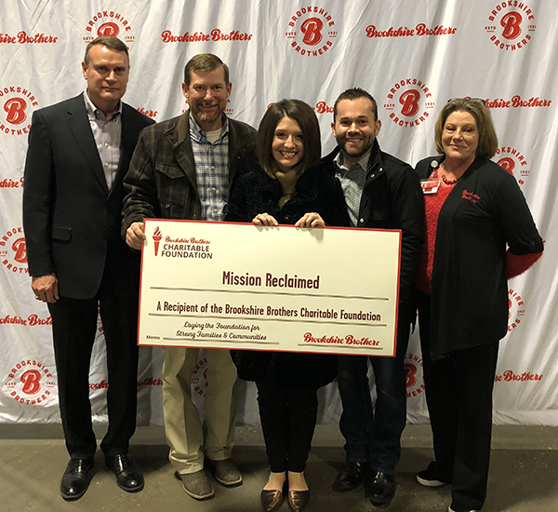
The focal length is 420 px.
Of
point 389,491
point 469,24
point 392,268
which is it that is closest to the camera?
point 392,268

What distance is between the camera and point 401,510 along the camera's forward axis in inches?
69.0

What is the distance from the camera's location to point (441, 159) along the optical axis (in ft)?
5.56

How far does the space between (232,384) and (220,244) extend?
0.79 meters

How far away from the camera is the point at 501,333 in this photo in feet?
5.14

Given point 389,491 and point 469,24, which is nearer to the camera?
point 389,491

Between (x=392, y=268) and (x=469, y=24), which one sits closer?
(x=392, y=268)

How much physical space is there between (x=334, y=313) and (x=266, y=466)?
1014 millimetres

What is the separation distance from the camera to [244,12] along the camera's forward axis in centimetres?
215

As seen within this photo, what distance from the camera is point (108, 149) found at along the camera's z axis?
1758mm

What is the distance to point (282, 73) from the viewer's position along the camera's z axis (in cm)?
218

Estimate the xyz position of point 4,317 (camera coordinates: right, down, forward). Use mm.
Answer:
(-1560, 351, 2381)

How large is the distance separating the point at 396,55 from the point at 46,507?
8.66 ft

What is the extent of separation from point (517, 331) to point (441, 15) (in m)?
1.74

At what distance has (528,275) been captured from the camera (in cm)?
231

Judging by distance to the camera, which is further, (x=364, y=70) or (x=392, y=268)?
(x=364, y=70)

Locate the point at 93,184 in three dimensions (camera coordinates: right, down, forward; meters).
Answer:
(-0.76, -0.29, 1.72)

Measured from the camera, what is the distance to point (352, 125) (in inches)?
59.9

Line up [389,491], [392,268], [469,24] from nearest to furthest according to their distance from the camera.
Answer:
1. [392,268]
2. [389,491]
3. [469,24]

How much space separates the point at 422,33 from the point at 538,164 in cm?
92

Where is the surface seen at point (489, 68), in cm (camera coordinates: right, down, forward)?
(108, -96, 215)

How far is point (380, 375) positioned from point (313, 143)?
0.97m

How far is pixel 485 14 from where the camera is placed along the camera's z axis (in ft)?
6.93
